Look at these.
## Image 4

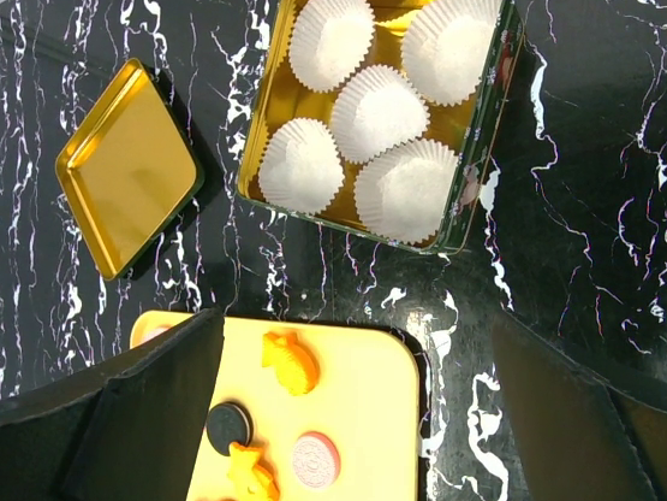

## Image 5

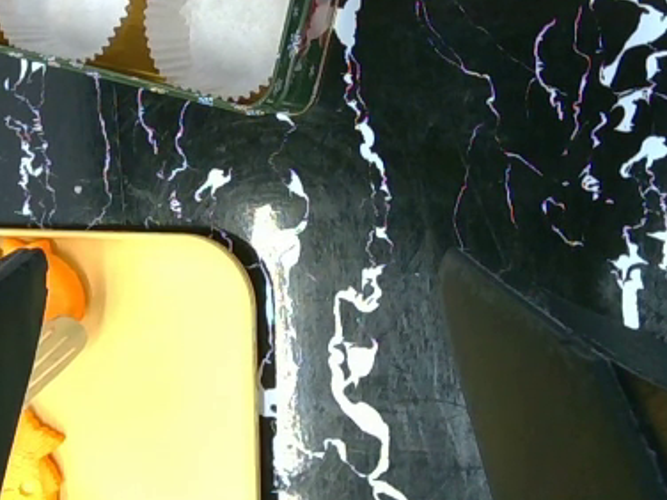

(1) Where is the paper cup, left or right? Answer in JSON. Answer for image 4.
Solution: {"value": "right"}
